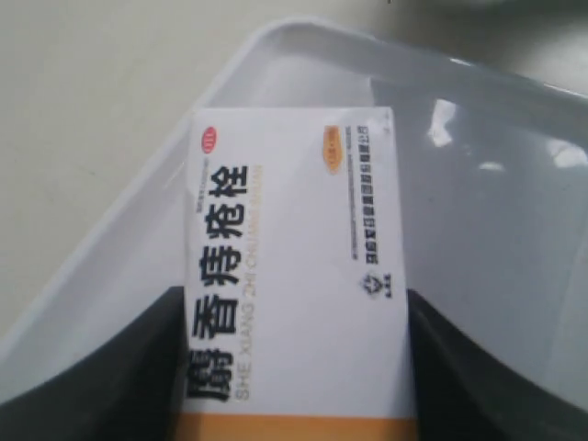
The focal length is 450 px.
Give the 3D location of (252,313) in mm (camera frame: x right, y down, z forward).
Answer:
(-9, 24, 97)

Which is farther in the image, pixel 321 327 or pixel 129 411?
pixel 321 327

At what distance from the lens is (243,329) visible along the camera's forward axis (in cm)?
9.6

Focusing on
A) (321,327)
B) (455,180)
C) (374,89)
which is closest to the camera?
(321,327)

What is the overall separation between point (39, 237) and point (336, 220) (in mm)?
156

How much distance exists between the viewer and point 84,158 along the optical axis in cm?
22.3

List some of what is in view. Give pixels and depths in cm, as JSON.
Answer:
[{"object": "tray", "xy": [477, 201], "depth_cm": 19.4}, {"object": "medicine box", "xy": [294, 265], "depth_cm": 10.1}]

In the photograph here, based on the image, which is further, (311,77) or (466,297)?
(311,77)

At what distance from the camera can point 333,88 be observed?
0.762ft

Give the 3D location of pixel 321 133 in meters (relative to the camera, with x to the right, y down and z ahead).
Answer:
(0.007, -0.017, 0.113)

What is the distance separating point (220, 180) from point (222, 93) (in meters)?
0.134

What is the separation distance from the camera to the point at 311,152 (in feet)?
0.364

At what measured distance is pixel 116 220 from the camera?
0.646 ft

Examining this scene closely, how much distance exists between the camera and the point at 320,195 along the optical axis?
0.351 ft

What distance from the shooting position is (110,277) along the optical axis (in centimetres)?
18.8

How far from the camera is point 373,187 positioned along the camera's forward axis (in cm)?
10.8

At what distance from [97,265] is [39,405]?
130mm

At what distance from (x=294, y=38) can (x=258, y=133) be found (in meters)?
0.154
